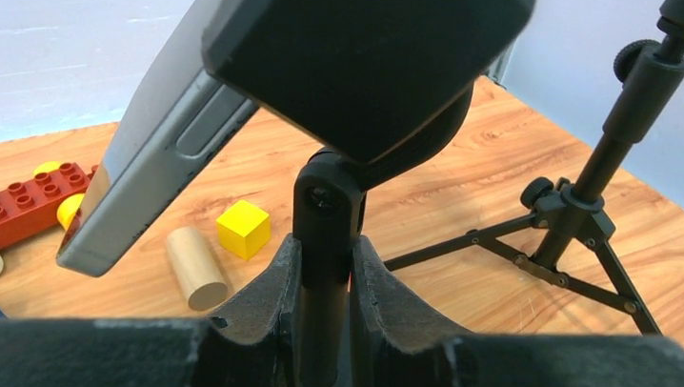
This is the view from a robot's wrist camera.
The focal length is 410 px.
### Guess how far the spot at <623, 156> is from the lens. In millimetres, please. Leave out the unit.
209

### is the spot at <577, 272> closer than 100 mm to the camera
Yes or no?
no

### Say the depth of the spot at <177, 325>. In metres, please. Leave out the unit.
0.035

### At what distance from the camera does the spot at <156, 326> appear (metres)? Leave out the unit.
0.035

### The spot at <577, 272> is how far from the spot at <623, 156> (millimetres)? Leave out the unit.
113

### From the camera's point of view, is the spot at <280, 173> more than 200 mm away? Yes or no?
yes

